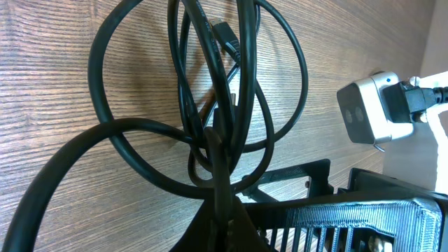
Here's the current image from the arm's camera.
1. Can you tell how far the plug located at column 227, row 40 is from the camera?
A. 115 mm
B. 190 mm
B.
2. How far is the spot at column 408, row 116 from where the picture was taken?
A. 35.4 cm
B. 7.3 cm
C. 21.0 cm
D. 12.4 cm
D.
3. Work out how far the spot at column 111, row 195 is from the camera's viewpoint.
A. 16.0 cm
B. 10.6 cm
A.
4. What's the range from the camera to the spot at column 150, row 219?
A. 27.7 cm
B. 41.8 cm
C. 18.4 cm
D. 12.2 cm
C.
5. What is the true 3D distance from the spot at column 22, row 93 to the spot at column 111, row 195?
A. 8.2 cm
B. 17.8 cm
A.
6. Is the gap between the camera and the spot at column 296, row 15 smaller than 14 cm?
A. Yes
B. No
B.
